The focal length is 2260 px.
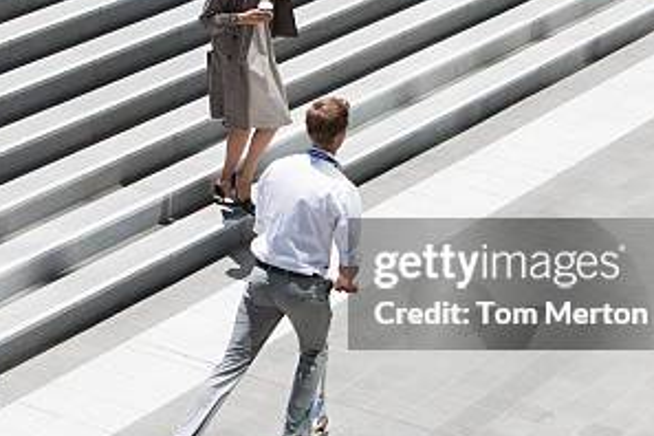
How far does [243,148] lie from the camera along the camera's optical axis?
12439 mm

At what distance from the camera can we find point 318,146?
9644 millimetres

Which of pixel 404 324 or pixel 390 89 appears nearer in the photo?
pixel 404 324

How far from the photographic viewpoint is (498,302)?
12.0 m

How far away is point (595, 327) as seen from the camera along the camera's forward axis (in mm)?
11726

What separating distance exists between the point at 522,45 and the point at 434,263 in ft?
11.4

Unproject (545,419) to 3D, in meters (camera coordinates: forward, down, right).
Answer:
(10.67, 0.94, 1.02)

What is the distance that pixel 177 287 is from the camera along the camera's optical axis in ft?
39.4

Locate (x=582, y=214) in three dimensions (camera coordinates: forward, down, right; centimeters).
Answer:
(1296, -2, 145)

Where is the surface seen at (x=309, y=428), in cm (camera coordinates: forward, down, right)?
(1000, 93, -8)

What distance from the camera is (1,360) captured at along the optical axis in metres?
11.0

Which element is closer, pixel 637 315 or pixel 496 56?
pixel 637 315

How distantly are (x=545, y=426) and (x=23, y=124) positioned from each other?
12.0 ft

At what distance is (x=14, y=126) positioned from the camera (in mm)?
12542

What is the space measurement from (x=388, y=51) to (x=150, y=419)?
4.76m

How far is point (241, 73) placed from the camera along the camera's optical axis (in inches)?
475

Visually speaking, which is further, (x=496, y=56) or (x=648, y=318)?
(x=496, y=56)

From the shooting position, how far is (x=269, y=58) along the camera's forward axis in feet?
39.8

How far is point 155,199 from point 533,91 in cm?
357

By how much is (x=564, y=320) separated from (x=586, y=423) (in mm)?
1236

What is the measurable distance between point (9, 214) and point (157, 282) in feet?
2.82
